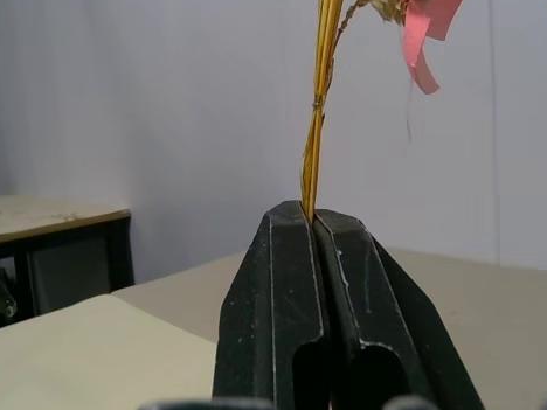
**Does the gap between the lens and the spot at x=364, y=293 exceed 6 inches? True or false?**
False

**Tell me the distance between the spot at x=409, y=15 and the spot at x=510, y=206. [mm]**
618 millimeters

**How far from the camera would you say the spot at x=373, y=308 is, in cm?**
6.4 centimeters

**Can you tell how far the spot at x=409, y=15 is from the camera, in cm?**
10.5 centimeters

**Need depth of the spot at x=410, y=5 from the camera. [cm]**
10.4 centimeters

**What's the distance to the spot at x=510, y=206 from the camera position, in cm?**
64.4 centimeters

